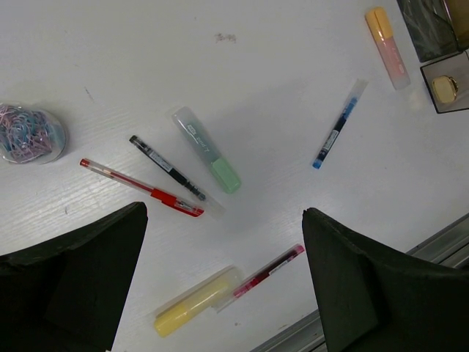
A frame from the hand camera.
the yellow highlighter located at (174,317) approach-axis distance ahead of gripper	0.3 inches.
the red pen located at (168,199) approach-axis distance ahead of gripper	4.5 inches.
the green highlighter located at (185,119) approach-axis distance ahead of gripper	7.3 inches.
left or right from the gripper to the red pen located at (168,199)	Left.
the yellow highlighter located at (174,317) lateral offset relative to the gripper	Left 2.6 inches.
the green highlighter located at (185,119) lateral side vs the fingertips	Left.
